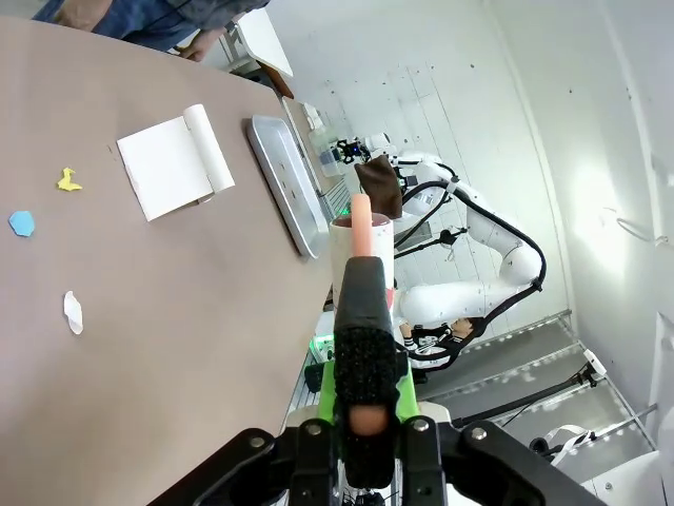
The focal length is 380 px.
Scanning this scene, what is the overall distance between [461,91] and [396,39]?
32.04 inches

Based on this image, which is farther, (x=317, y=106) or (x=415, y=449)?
(x=317, y=106)

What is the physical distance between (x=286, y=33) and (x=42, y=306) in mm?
3919

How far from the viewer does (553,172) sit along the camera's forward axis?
10.670 feet

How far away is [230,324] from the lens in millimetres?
490

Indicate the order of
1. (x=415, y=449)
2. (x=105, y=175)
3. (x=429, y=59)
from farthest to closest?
(x=429, y=59)
(x=105, y=175)
(x=415, y=449)

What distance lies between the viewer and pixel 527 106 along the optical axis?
3247 mm

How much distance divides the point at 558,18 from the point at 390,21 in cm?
173.2

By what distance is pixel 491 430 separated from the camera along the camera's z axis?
0.320ft

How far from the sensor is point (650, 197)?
5.776 ft

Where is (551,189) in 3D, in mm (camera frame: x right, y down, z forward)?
(2171, -704, 3431)

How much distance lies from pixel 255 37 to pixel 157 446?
4.203 ft

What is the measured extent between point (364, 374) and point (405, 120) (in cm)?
375.9

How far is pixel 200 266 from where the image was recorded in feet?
1.542

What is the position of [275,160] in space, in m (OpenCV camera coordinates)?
(-0.152, -0.239, 0.906)

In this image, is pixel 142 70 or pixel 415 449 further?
pixel 142 70

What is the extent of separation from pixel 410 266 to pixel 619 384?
246.1 cm

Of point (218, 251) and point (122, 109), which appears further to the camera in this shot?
point (218, 251)

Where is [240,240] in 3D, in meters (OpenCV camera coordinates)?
(-0.156, -0.029, 0.604)

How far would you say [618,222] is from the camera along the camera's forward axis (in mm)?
2250

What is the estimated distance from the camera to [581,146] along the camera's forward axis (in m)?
2.482

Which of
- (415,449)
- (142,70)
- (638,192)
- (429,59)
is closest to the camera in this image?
(415,449)

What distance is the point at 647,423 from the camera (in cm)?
205.9
